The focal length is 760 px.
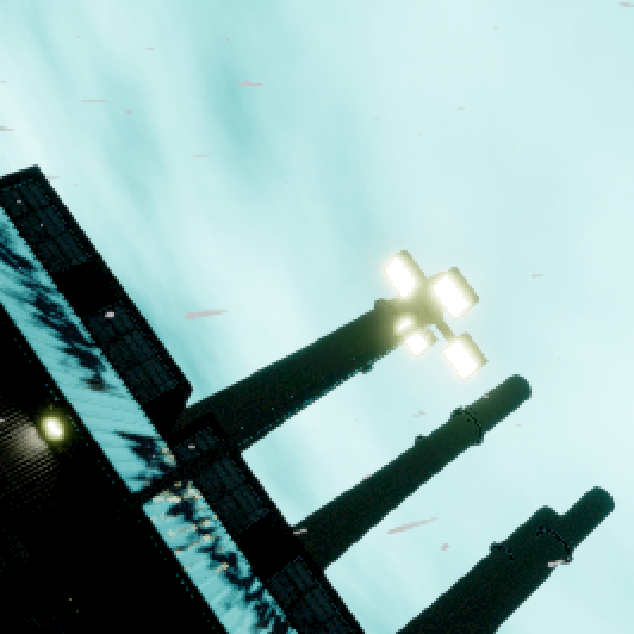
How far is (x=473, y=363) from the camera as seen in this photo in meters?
12.7

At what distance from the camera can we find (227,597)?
2101 cm

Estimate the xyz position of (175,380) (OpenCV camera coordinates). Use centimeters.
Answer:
(-511, 254, 3078)

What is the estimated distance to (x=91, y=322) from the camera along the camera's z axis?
31.0m

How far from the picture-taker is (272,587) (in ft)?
93.5

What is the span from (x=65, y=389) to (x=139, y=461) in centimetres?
302

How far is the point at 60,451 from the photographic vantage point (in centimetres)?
2579

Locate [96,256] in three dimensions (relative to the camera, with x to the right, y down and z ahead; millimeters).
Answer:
(-8176, -2235, 32032)

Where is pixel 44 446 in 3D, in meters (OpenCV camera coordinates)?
(-8.17, 4.16, 25.75)

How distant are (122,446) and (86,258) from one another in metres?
12.2

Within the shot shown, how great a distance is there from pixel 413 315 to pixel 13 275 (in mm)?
14493

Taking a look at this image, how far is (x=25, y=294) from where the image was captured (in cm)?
2373

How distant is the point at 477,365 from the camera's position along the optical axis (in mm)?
12592

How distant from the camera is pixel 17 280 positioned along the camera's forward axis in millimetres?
24112

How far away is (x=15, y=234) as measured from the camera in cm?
2789

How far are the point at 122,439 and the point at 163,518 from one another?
2.81m

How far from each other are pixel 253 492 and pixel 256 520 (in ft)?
3.53
